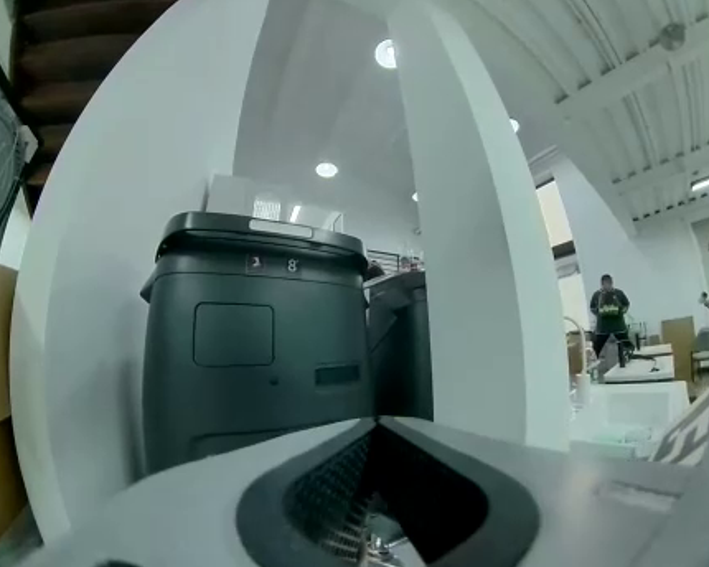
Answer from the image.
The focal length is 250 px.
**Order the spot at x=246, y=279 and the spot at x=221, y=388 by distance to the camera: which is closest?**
The spot at x=221, y=388 sits closer.

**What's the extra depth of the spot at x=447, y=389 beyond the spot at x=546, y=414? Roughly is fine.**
The spot at x=447, y=389 is 15 centimeters farther back.

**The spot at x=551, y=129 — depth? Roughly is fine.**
I'd estimate 154 centimeters.

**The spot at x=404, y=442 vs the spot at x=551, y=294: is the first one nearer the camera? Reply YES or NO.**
YES.

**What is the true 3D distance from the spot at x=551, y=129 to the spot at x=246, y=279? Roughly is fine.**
246 centimeters or so.

